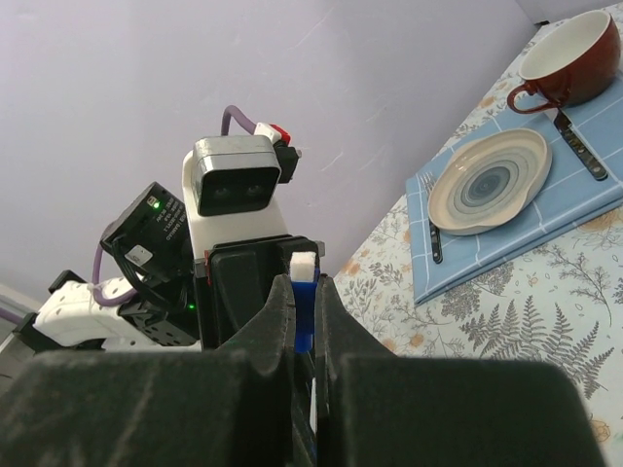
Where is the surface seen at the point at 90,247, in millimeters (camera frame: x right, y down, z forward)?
(-402, 18, 687)

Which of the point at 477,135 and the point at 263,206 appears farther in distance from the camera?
the point at 477,135

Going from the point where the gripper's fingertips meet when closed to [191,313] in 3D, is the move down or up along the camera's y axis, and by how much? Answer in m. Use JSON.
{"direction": "down", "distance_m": 0.044}

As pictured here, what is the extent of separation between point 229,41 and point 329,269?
0.470 metres

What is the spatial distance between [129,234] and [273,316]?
19.3 cm

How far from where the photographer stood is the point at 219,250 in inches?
8.00

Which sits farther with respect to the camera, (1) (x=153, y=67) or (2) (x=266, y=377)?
(1) (x=153, y=67)

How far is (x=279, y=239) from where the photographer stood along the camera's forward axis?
0.221m

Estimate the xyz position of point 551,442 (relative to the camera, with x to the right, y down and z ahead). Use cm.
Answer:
(1.9, 1.6, 3.0)

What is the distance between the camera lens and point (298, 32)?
0.666 m

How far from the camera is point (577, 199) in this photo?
1.402 feet

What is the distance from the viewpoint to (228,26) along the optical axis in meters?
0.639

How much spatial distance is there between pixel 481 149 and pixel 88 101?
2.121 ft

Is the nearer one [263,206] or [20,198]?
[263,206]

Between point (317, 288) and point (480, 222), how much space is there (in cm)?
43.2

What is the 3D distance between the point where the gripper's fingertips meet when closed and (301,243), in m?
0.068

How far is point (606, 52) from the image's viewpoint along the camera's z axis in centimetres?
45.9

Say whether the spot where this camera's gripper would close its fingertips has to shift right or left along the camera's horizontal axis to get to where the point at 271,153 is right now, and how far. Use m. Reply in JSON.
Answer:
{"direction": "left", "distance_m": 0.020}

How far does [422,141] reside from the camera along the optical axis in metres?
0.777

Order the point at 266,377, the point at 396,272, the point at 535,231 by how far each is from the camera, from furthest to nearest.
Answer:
the point at 396,272 > the point at 535,231 > the point at 266,377

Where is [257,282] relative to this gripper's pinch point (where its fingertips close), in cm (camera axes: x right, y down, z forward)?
(-2.7, 0.4, 5.1)

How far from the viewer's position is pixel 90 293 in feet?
1.338

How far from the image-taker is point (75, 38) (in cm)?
59.6

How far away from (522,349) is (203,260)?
33.7 centimetres

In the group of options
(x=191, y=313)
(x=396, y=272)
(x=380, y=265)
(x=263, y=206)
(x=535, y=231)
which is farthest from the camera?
(x=380, y=265)

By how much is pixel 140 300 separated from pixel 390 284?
390 millimetres

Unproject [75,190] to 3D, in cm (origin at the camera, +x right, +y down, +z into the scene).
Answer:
(-41.0, -8.3, 65.7)
